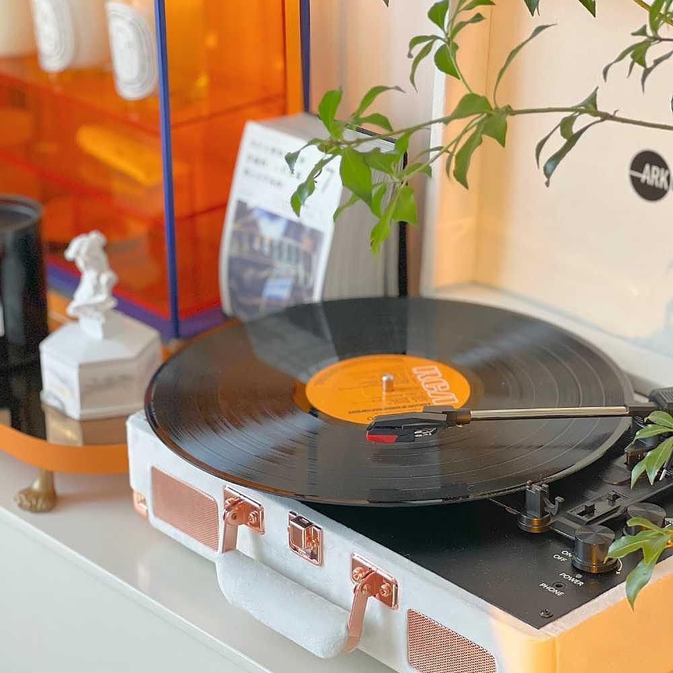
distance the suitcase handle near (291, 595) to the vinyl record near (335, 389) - 6 inches
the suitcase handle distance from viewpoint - 39 inches
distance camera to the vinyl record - 44 inches
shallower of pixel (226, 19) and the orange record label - The orange record label
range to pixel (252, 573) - 40 inches
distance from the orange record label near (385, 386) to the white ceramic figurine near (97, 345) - 8 inches
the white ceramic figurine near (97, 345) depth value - 47 inches
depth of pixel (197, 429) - 41 inches
